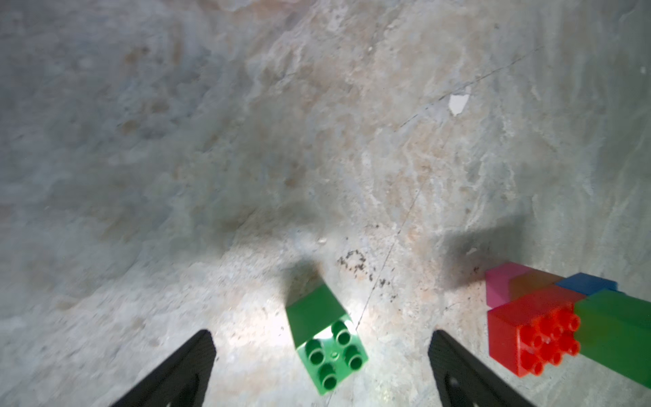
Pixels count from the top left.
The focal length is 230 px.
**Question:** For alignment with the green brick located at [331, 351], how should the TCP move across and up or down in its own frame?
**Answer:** To aim the arm at the green brick located at [331, 351], jog it 0.5 cm right and 3.0 cm down.

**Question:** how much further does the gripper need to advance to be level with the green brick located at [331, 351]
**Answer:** The approach depth from the fingertips to the green brick located at [331, 351] is about 1.4 cm.

